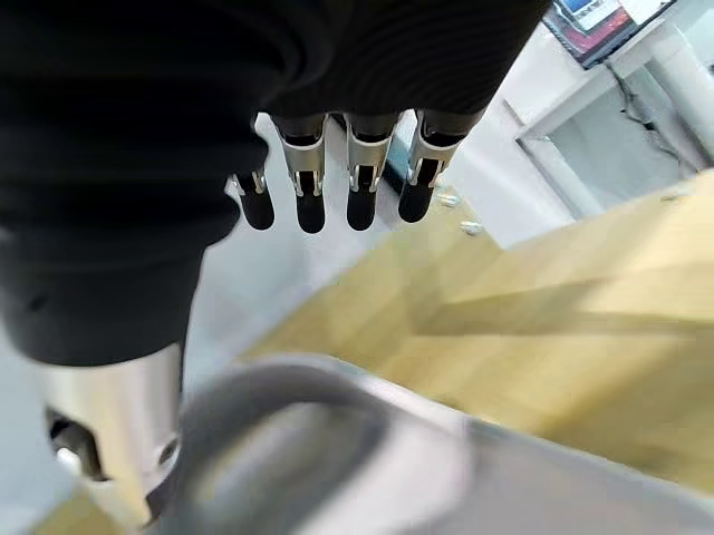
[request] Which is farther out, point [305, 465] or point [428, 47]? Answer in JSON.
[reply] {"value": "point [305, 465]"}
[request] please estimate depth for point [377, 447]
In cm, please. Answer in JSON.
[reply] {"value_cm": 13.9}
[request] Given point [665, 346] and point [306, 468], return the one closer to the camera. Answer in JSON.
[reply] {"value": "point [665, 346]"}
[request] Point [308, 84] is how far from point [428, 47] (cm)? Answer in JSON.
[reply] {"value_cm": 2.3}
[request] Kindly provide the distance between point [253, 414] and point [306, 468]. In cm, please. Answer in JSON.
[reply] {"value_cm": 3.7}
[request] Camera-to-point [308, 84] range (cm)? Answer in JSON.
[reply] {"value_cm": 6.7}
